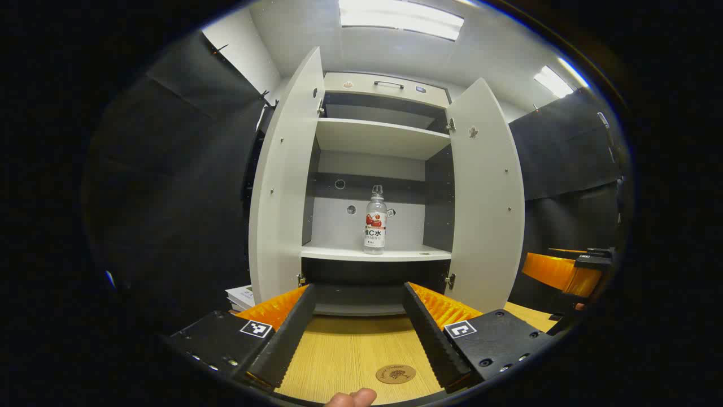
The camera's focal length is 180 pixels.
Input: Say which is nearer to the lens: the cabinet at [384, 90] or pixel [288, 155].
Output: pixel [288, 155]
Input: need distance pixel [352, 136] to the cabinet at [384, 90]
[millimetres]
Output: 236 millimeters
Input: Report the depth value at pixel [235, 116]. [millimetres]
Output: 678 millimeters
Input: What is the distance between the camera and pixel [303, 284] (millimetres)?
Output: 435 millimeters
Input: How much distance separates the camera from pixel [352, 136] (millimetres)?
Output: 598 millimeters
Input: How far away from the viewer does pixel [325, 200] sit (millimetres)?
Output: 731 millimeters
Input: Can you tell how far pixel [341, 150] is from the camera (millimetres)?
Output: 735 millimeters
